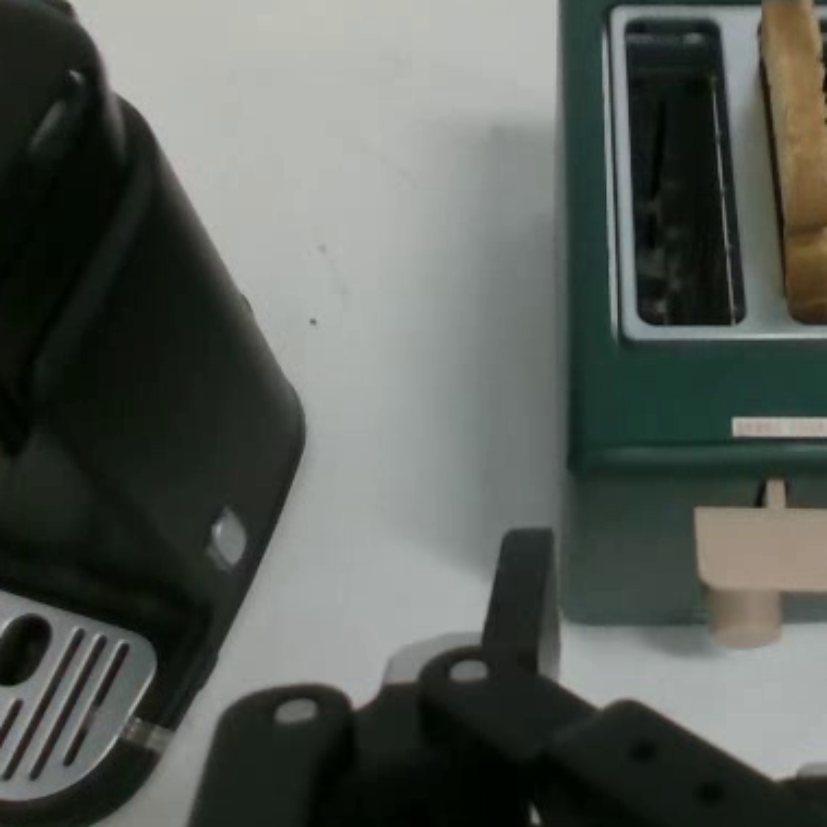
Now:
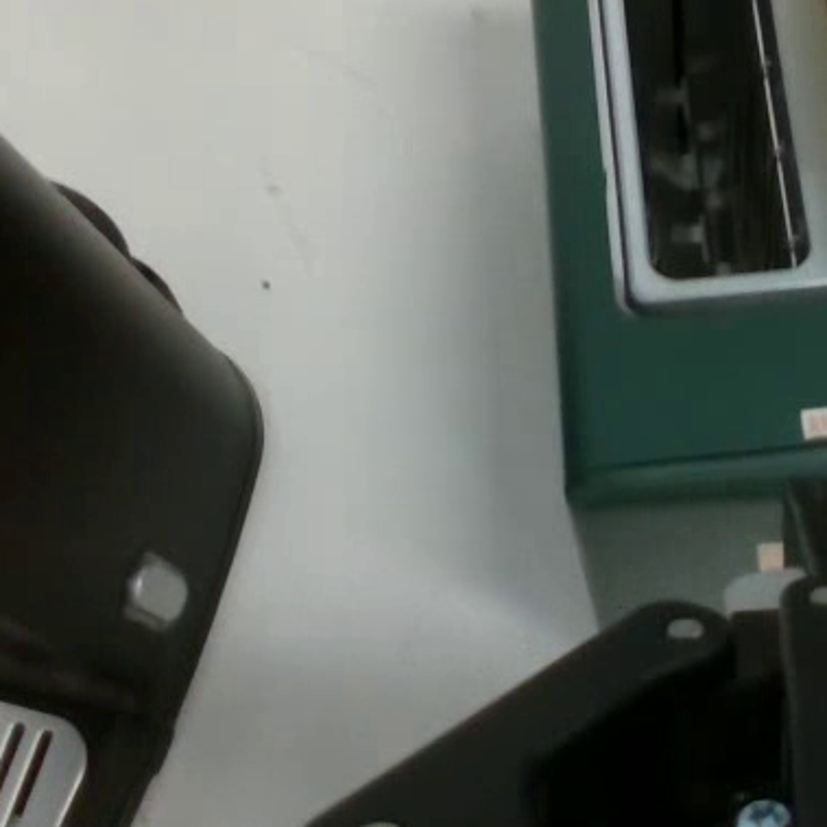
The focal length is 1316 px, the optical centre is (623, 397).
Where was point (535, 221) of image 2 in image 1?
[529, 292]
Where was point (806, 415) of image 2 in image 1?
[735, 421]
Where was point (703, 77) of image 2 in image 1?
[673, 194]
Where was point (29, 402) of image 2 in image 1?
[179, 375]
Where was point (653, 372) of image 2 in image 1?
[634, 384]
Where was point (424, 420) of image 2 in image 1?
[432, 436]
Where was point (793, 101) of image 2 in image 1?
[741, 215]
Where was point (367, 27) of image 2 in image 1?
[406, 130]
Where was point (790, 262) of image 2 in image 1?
[731, 322]
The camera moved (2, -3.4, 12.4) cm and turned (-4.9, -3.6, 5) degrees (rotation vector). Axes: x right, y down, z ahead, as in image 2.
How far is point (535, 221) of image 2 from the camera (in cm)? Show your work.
In image 1: (529, 292)
Lens distortion: small
Corrected for the turn = (529, 292) rotated by (4.9, 3.6, -5) degrees = (597, 183)
Shift in x = 597 - 535 = 62 px
Pixels from centre = 597 - 623 = -26 px
Depth = (focal length · move right - pixels from centre · move ahead) / shift = (1316 · 2 - (-26) · 12.4) / 62 = (2632 - (-322.4)) / 62 = 2954.4 / 62 = 47.7 cm
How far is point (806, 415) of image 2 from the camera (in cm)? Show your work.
In image 1: (735, 421)
Lens distortion: small
Corrected for the turn = (735, 421) rotated by (4.9, 3.6, -5) degrees = (816, 295)
Shift in y = 295 - 415 = -120 px
Pixels from centre = 295 - 397 = -102 px
Depth = (focal length · move down - pixels from centre · move ahead) / shift = (1316 · (-3.4) - (-102) · 12.4) / (-120) = (-4474.4 - (-1264.8)) / (-120) = -3209.6 / (-120) = 26.7 cm
